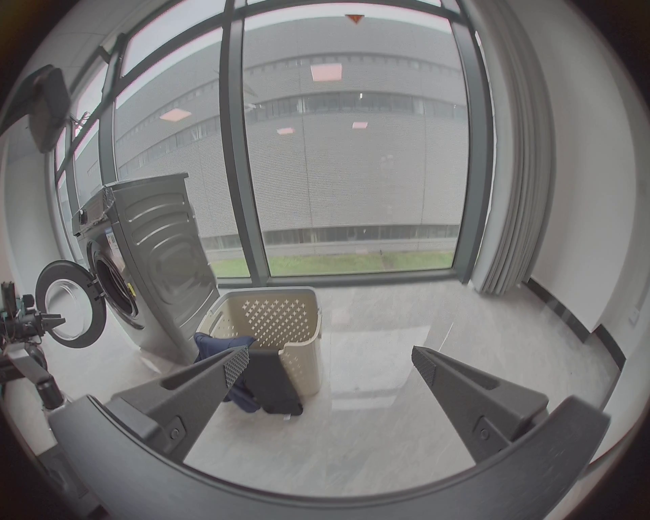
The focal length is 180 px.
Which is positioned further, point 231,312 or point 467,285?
point 467,285

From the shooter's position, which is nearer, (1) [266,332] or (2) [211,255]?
(1) [266,332]

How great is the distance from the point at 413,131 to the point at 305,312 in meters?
1.159

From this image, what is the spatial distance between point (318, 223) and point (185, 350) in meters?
1.011

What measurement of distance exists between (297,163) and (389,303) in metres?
1.017

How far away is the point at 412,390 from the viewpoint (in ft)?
1.754

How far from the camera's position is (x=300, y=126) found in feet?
2.836

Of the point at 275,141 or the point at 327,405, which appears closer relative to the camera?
the point at 327,405

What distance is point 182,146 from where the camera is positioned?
2.841 feet

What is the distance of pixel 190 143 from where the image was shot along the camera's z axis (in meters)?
0.863

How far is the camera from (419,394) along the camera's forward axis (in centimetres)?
51.3

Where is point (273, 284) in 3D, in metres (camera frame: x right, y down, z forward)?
(-0.377, 0.186, 1.234)

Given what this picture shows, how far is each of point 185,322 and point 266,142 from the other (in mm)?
1052

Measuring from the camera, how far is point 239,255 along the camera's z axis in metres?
1.228

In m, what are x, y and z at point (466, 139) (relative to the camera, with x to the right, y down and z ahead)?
(0.926, -0.785, 0.819)

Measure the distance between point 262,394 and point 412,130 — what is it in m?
1.444

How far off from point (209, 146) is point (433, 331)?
170.3 centimetres

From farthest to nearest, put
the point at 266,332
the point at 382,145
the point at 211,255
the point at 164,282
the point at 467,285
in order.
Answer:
the point at 211,255, the point at 467,285, the point at 382,145, the point at 266,332, the point at 164,282

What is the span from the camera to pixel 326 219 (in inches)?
43.96

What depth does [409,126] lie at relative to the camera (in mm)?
832

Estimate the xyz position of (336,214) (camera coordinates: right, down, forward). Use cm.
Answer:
(7.2, -28.7, 110.0)

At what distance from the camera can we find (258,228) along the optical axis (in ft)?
3.706

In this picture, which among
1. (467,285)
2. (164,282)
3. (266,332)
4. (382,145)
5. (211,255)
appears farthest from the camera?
(211,255)
